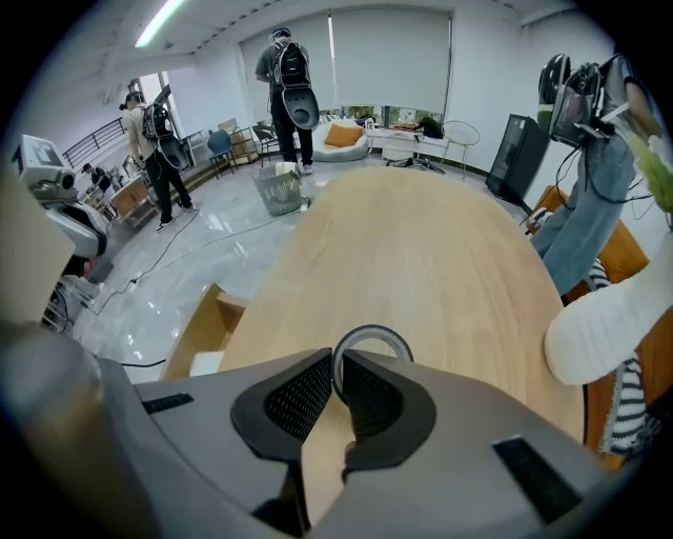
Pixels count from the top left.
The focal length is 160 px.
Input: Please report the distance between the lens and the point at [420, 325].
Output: about 14.7 cm
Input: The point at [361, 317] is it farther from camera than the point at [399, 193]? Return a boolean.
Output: false
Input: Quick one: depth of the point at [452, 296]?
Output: about 16.3 cm
